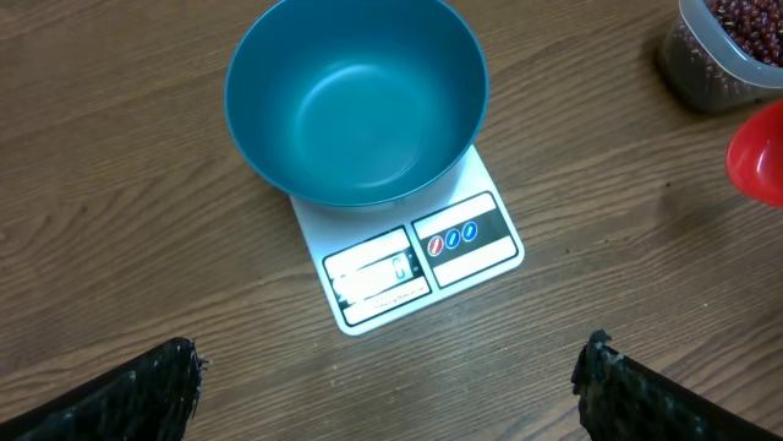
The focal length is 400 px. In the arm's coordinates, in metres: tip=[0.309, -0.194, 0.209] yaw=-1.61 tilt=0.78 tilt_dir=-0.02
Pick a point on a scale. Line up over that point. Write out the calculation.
Scale: pixel (404, 251)
Spot straight below the gripper: (395, 358)
Gap right in the picture ~ 0.007 m
Gap up in the picture ~ 0.076 m
Picture right, in the arm's axes = (cos(yaw), sin(yaw)) = (cos(-1.61), sin(-1.61)) = (-0.039, -0.999)
Picture up, in the arm's axes = (-sin(yaw), cos(yaw)) = (0.999, -0.039)
Move = gap right * picture right + gap up * picture up = 0.007 * (-0.039, -0.999) + 0.076 * (0.999, -0.039) = (0.076, -0.010) m
New position = tip + move = (0.309, -0.194) + (0.076, -0.010) = (0.385, -0.204) m
Length of the move = sqrt(0.076**2 + (-0.010)**2) = 0.077 m
Lined up already (within 0.02 m)? 0.077 >= 0.02, so no
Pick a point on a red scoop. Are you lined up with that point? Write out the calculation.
Red scoop: pixel (754, 154)
Spot straight below the gripper: (395, 358)
Gap right in the picture ~ 0.215 m
Gap up in the picture ~ 0.117 m
Picture right, in the arm's axes = (cos(yaw), sin(yaw)) = (cos(-1.61), sin(-1.61)) = (-0.039, -0.999)
Picture up, in the arm's axes = (-sin(yaw), cos(yaw)) = (0.999, -0.039)
Move = gap right * picture right + gap up * picture up = 0.215 * (-0.039, -0.999) + 0.117 * (0.999, -0.039) = (0.108, -0.219) m
New position = tip + move = (0.309, -0.194) + (0.108, -0.219) = (0.417, -0.413) m
Length of the move = sqrt(0.108**2 + (-0.219)**2) = 0.244 m
Lined up (within 0.02 m)? 0.244 >= 0.02, so no
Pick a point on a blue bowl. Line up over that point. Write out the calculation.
Blue bowl: pixel (357, 81)
Spot straight below the gripper: (395, 358)
Gap right in the picture ~ -0.031 m
Gap up in the picture ~ 0.208 m
Picture right, in the arm's axes = (cos(yaw), sin(yaw)) = (cos(-1.61), sin(-1.61)) = (-0.039, -0.999)
Picture up, in the arm's axes = (-sin(yaw), cos(yaw)) = (0.999, -0.039)
Move = gap right * picture right + gap up * picture up = -0.031 * (-0.039, -0.999) + 0.208 * (0.999, -0.039) = (0.209, 0.023) m
New position = tip + move = (0.309, -0.194) + (0.209, 0.023) = (0.518, -0.171) m
Length of the move = sqrt(0.209**2 + 0.023**2) = 0.210 m
Lined up already (within 0.02 m)? 0.210 >= 0.02, so no
